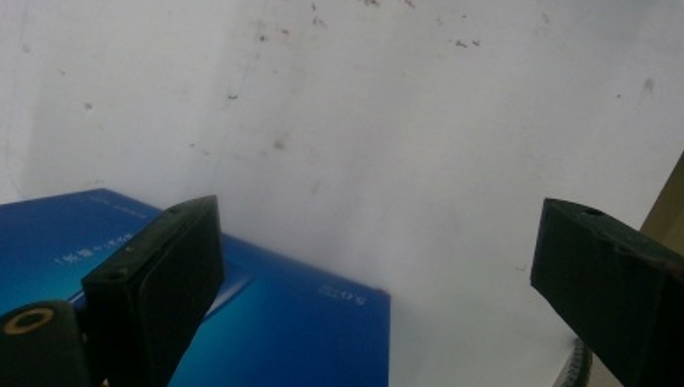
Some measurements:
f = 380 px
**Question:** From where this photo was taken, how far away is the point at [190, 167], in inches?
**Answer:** 11.5 in

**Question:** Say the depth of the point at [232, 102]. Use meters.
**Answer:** 0.280 m

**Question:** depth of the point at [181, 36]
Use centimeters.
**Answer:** 27.6 cm

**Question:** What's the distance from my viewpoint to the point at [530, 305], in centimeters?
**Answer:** 27.9 cm

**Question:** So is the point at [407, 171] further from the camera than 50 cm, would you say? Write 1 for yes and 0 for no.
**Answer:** 0

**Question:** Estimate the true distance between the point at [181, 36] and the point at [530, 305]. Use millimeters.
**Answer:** 321 mm

